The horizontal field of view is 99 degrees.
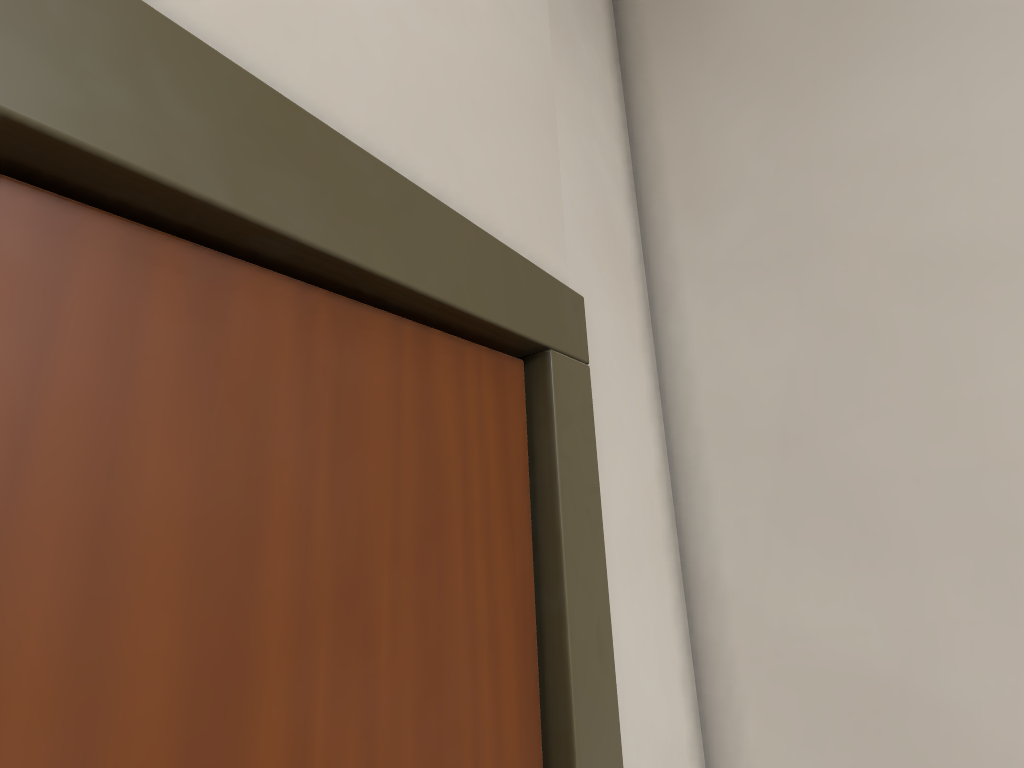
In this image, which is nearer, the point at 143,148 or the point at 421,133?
the point at 143,148

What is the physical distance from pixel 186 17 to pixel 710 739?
55.9 centimetres

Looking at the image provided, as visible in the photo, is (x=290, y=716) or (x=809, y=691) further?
(x=809, y=691)

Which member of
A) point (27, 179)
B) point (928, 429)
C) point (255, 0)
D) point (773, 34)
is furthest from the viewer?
point (773, 34)

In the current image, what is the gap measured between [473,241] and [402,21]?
12.1cm

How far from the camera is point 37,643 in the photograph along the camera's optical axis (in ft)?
0.314

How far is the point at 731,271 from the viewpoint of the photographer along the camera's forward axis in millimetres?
433

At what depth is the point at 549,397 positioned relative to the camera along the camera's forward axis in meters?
0.260

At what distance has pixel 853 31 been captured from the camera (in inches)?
15.86

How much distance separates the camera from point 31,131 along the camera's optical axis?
3.91 inches

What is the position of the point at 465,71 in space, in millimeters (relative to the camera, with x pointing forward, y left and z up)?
(266, 28, 189)

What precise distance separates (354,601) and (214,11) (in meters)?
0.207

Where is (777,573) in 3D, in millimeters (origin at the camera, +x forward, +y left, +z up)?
(370, -224, -160)

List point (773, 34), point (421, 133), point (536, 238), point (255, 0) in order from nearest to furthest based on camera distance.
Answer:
point (255, 0)
point (421, 133)
point (536, 238)
point (773, 34)

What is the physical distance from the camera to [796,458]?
0.375 m

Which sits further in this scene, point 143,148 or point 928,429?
point 928,429

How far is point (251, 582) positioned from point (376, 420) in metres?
0.068

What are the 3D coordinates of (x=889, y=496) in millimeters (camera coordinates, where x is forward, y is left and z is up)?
(335, -288, -86)

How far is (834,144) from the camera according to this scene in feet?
1.303

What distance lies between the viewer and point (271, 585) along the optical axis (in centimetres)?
13.5

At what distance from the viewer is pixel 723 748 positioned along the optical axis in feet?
1.221

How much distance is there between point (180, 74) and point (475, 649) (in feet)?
0.762

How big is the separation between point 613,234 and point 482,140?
19.8cm
